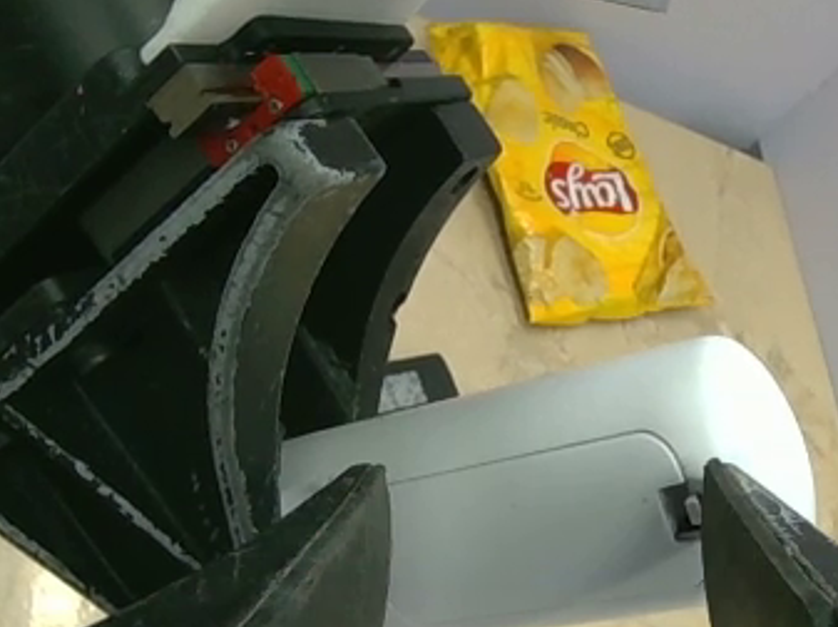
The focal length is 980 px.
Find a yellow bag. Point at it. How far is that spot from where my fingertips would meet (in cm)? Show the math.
Where the fingertips would meet: pixel (545, 483), depth ~ 14.9 cm
Yellow bag: pixel (598, 252), depth ~ 65.5 cm
Ahead = object depth - fingertip depth = 65.5 - 14.9 = 50.6 cm
Right of the fingertips ~ 3.0 cm
Down from the fingertips ~ -9.4 cm
Total distance = sqrt(ahead**2 + right**2 + down**2) = sqrt(50.6**2 + 3.0**2 + (-9.4)**2) = 51.6 cm
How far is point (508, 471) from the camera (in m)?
0.16
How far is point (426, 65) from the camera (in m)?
0.19
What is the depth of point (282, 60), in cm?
14.2
